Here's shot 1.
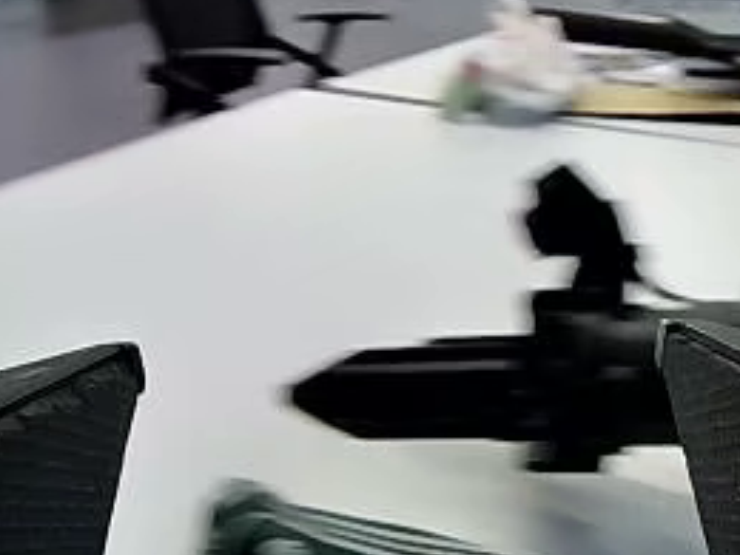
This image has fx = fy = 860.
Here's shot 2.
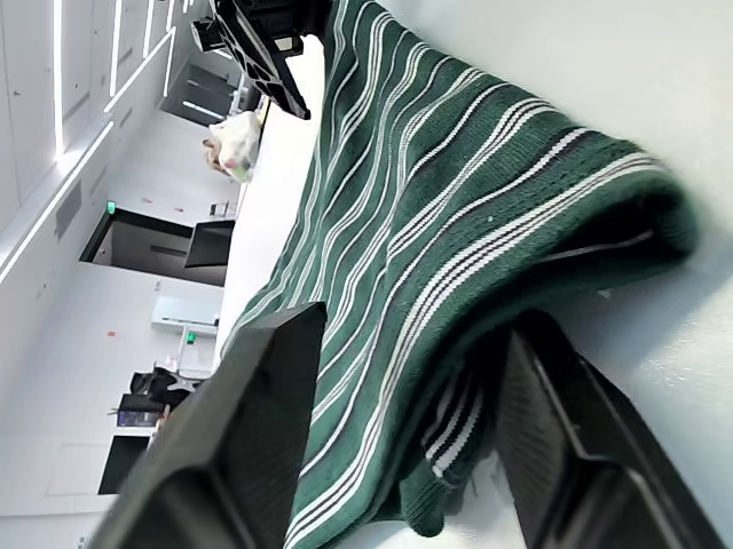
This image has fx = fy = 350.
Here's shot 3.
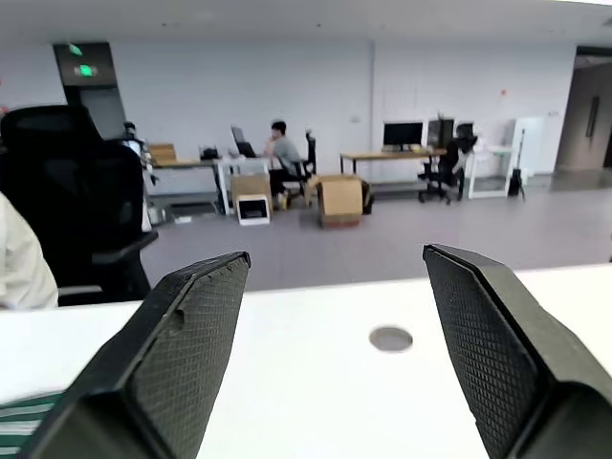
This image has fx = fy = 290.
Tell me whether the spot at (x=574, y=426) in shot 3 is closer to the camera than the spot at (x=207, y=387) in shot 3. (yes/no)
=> yes
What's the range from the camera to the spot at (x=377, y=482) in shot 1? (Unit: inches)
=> It's roughly 14.1 inches from the lens.
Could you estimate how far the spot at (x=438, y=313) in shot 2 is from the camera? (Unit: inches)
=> It's 3.1 inches away.
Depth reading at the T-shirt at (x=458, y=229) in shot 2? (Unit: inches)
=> Its depth is about 3.4 inches.
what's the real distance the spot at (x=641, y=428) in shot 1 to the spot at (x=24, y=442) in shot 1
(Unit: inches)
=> Best guess: 11.2 inches.
